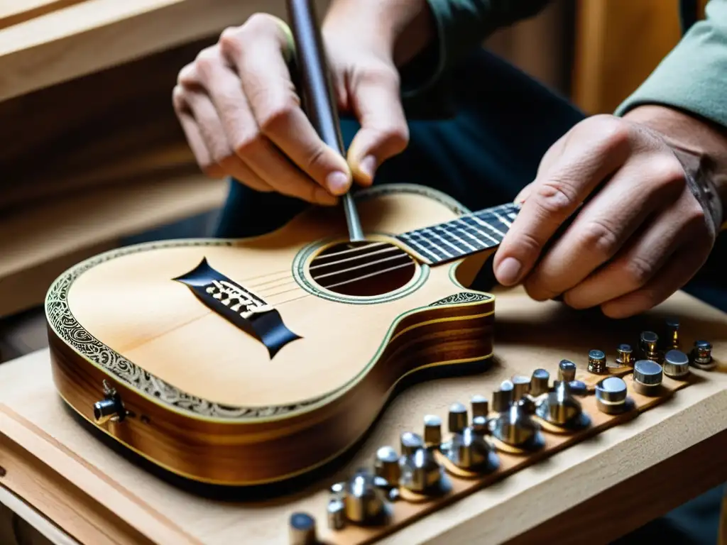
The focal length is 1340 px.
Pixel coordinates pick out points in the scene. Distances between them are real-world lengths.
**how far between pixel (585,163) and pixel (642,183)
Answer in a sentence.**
A string stretched from pixel (585,163) to pixel (642,183) would measure 29 mm.

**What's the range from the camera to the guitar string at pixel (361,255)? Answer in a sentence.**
The depth at the guitar string at pixel (361,255) is 709 mm.

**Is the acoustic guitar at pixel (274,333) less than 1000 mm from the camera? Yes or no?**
yes

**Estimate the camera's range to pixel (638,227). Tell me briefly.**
The range from the camera to pixel (638,227) is 671 mm.

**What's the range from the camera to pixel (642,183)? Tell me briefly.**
In camera coordinates, pixel (642,183) has a depth of 662 mm.

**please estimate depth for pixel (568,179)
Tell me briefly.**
In camera coordinates, pixel (568,179) has a depth of 666 mm.

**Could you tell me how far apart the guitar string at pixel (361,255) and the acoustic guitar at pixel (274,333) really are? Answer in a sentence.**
The distance of the guitar string at pixel (361,255) from the acoustic guitar at pixel (274,333) is about 98 mm.

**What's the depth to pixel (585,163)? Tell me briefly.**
Along the camera's viewing axis, pixel (585,163) is 667 mm out.

